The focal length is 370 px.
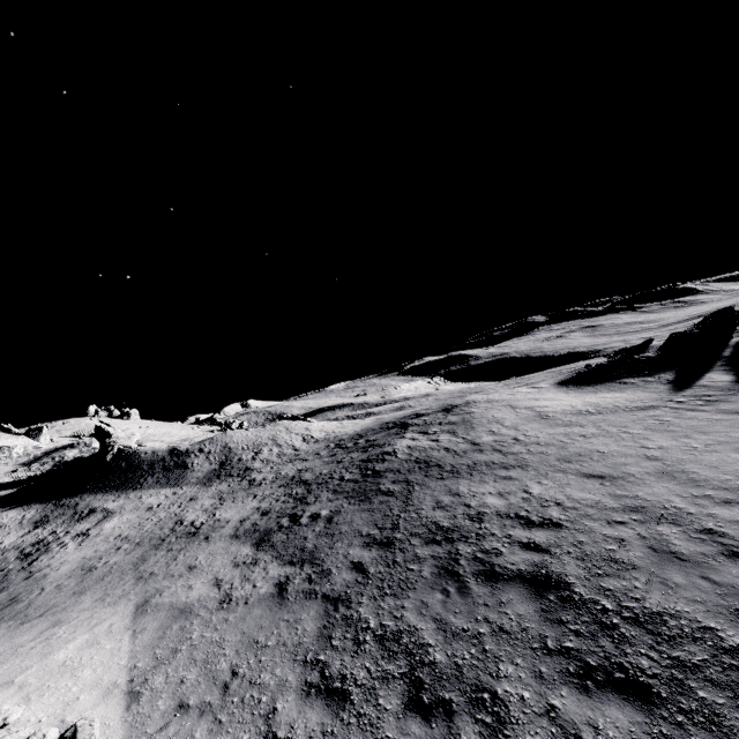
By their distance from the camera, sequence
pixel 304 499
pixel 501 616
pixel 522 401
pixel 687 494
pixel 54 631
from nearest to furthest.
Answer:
1. pixel 501 616
2. pixel 687 494
3. pixel 54 631
4. pixel 304 499
5. pixel 522 401

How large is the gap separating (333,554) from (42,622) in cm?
850

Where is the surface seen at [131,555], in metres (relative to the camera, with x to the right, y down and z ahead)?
(-9.60, 7.51, 14.88)

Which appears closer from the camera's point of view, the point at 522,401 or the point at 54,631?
the point at 54,631

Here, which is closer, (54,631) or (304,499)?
(54,631)

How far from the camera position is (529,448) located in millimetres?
14227

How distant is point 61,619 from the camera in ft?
33.7

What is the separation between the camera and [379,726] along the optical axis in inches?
203

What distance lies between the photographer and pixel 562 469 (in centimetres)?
1174

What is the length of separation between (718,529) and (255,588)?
10222 mm

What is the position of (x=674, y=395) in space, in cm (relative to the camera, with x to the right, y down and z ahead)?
(1516, 129, 1834)

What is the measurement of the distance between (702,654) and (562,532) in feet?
11.2

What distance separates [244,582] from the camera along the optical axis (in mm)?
9797

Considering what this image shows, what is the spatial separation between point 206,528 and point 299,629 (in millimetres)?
10090

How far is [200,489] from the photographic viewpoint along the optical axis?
24.3m

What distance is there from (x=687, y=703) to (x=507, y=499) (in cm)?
620

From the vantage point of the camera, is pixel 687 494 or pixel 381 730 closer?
pixel 381 730

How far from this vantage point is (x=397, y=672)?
591cm

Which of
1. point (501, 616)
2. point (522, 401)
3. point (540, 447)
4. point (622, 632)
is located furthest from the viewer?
point (522, 401)

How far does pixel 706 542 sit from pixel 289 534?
1069 centimetres

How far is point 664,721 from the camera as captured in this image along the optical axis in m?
4.32

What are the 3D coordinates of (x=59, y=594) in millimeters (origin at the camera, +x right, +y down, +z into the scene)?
(-10528, 7626, 12547)

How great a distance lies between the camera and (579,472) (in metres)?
11.2
